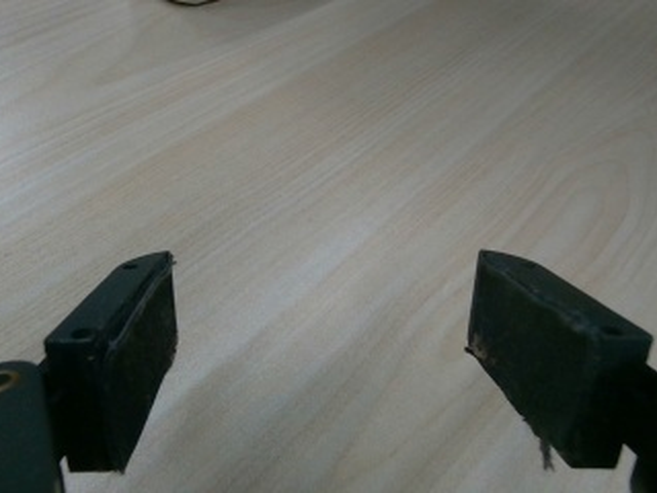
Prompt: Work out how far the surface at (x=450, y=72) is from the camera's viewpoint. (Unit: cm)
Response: Close to 22.3cm.

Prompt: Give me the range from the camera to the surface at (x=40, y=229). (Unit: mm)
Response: The depth is 142mm.

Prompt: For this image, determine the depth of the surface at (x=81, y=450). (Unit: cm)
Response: Its depth is about 6.6cm.

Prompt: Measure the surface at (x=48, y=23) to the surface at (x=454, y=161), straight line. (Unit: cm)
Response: The distance is about 20.3cm.

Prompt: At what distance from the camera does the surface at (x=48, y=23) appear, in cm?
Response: Its depth is about 20.5cm.

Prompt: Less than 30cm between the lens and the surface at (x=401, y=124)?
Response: yes

